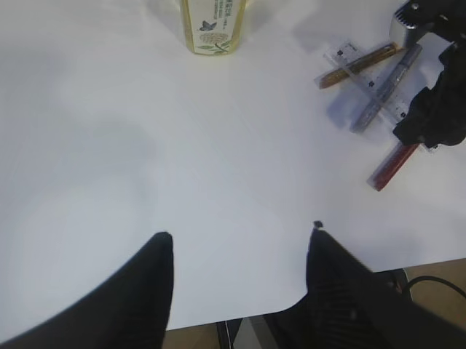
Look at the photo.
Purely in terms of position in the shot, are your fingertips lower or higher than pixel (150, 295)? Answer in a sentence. In the shot, the fingertips appear higher than pixel (150, 295).
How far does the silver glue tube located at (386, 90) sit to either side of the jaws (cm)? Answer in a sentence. Measured left/right from the fingertips, the silver glue tube located at (386, 90) sits 17.2 centimetres right.
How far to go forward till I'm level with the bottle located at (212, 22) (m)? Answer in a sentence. Looking down the gripper's axis, the fingertips are behind the bottle located at (212, 22) by 0.251 metres.
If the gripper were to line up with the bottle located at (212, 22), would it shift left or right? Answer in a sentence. In this image, the bottle located at (212, 22) sits on the gripper's left.
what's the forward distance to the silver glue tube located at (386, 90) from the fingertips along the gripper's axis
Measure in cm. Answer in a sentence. In the gripper's forward direction, the gap from the tips to the silver glue tube located at (386, 90) measures 31.9 centimetres.
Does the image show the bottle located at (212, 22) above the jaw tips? Yes.
